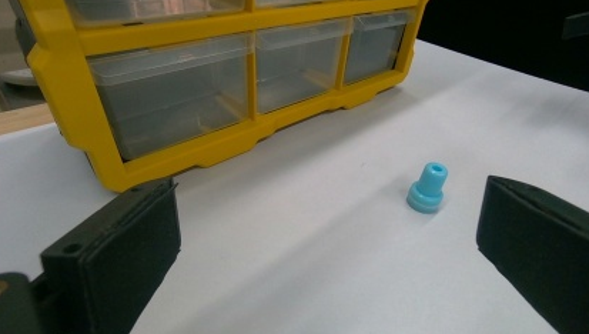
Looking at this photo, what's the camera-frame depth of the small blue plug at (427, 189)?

About 24.2 cm.

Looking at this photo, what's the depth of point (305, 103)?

About 33.2 cm.

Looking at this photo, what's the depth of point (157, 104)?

About 22.9 cm.

